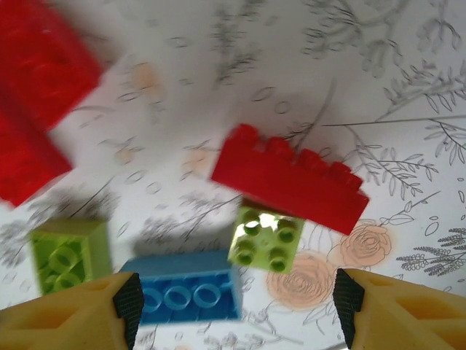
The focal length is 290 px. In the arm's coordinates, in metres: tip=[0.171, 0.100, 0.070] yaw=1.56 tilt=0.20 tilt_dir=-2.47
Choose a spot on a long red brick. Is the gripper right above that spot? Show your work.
Long red brick: pixel (291, 178)
Spot straight below the gripper: (248, 226)
Error right in the image ≈ 0.018 m
Error up in the image ≈ 0.027 m
Image right, in the arm's axes = (cos(yaw), sin(yaw)) = (cos(1.56), sin(1.56)) = (0.011, 1.000)
Image up, in the arm's axes = (-sin(yaw), cos(yaw)) = (-1.000, 0.011)
Move = error right * image right + error up * image up = 0.018 * (0.011, 1.000) + 0.027 * (-1.000, 0.011) = (-0.027, 0.018) m
Target = tip + move = (0.171, 0.100) + (-0.027, 0.018) = (0.144, 0.118) m
Length of the move = sqrt((-0.027)^2 + 0.018^2) = 0.032 m
Lined up (within 0.02 m)? 0.032 >= 0.02, so no
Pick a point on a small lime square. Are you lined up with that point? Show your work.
Small lime square: pixel (266, 237)
Spot straight below the gripper: (248, 226)
Error right in the image ≈ 0.008 m
Error up in the image ≈ -0.006 m
Image right, in the arm's axes = (cos(yaw), sin(yaw)) = (cos(1.56), sin(1.56)) = (0.011, 1.000)
Image up, in the arm's axes = (-sin(yaw), cos(yaw)) = (-1.000, 0.011)
Move = error right * image right + error up * image up = 0.008 * (0.011, 1.000) + (-0.006) * (-1.000, 0.011) = (0.006, 0.008) m
Target = tip + move = (0.171, 0.100) + (0.006, 0.008) = (0.177, 0.108) m
Length of the move = sqrt(0.006^2 + 0.008^2) = 0.010 m
Lined up (within 0.02 m)? 0.010 < 0.02, so yes
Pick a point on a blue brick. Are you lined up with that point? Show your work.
Blue brick: pixel (186, 294)
Spot straight below the gripper: (248, 226)
Error right in the image ≈ -0.033 m
Error up in the image ≈ -0.040 m
Image right, in the arm's axes = (cos(yaw), sin(yaw)) = (cos(1.56), sin(1.56)) = (0.011, 1.000)
Image up, in the arm's axes = (-sin(yaw), cos(yaw)) = (-1.000, 0.011)
Move = error right * image right + error up * image up = -0.033 * (0.011, 1.000) + (-0.040) * (-1.000, 0.011) = (0.040, -0.033) m
Target = tip + move = (0.171, 0.100) + (0.040, -0.033) = (0.211, 0.067) m
Length of the move = sqrt(0.040^2 + (-0.033)^2) = 0.052 m
Lined up (within 0.02 m)? 0.052 >= 0.02, so no
